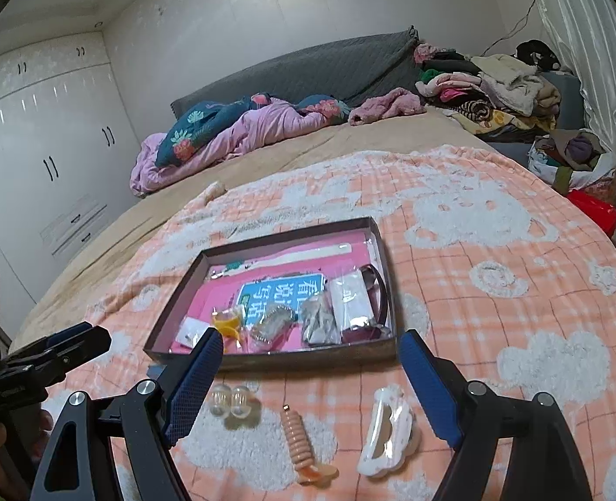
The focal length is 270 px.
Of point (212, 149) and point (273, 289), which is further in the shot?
point (212, 149)

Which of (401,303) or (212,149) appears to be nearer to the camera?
(401,303)

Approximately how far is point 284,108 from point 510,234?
4.780ft

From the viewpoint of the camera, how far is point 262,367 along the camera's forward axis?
254mm

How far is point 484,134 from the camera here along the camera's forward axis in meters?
1.161

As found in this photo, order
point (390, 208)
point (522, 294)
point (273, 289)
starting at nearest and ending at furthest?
point (522, 294), point (273, 289), point (390, 208)

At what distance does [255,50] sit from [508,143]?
2049mm

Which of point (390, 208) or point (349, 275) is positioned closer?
point (349, 275)

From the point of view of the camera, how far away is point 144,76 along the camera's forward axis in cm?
196.8

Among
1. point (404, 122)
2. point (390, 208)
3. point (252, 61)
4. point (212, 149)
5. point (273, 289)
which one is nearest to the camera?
point (273, 289)

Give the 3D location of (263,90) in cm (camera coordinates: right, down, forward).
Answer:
(-35.3, -127.4, 183.3)

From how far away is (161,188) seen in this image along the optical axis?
1516mm

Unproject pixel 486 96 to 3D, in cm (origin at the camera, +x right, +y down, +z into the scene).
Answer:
(102.0, -90.9, 110.0)

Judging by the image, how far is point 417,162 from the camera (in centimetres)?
63.3

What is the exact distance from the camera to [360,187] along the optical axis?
0.593 m

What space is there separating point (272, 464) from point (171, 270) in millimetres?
439

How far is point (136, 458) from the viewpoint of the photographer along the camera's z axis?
4.1cm

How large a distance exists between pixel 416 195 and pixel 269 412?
1.487ft

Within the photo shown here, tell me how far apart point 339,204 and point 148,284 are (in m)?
0.430

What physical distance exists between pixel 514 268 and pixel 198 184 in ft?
4.207

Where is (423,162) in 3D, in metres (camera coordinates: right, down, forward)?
(0.295, -0.230, 0.622)

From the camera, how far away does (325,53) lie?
1635 mm

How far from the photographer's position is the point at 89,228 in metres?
1.823
